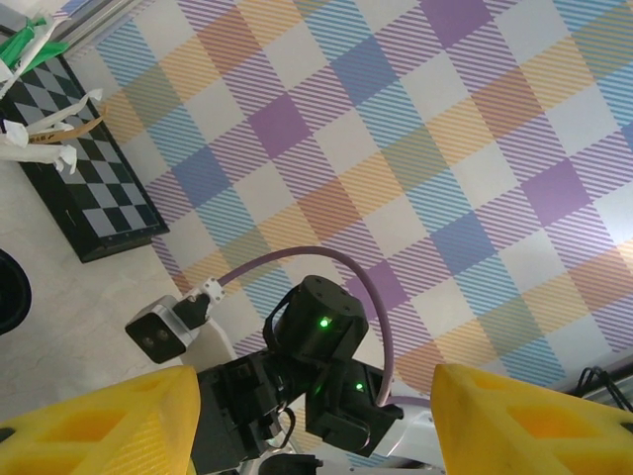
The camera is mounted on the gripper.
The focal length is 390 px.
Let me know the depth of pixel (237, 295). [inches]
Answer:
approximately 29.6 in
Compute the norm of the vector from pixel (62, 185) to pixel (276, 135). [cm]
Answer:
approximately 35.3 cm
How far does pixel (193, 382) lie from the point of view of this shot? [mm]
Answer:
approximately 91 mm
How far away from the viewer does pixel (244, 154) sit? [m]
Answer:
approximately 0.718 m
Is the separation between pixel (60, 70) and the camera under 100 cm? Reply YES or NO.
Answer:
YES
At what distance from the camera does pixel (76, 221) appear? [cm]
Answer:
approximately 50.0 cm
